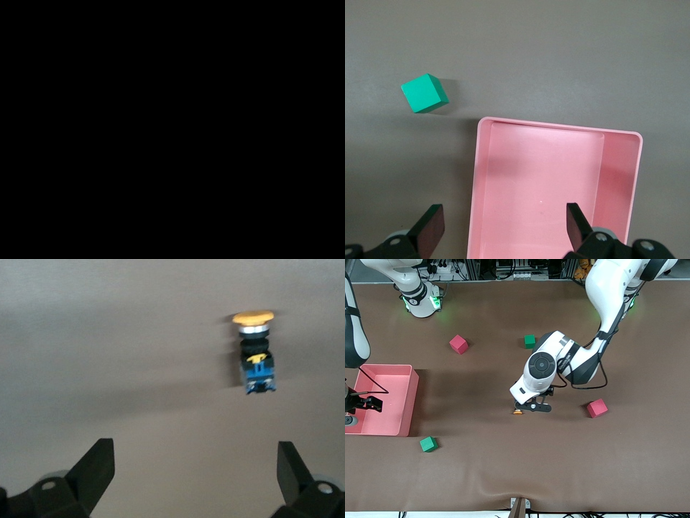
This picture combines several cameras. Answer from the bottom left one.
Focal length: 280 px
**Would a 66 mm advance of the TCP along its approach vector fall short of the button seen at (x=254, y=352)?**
yes

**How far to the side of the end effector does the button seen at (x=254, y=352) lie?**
right by 4.9 cm

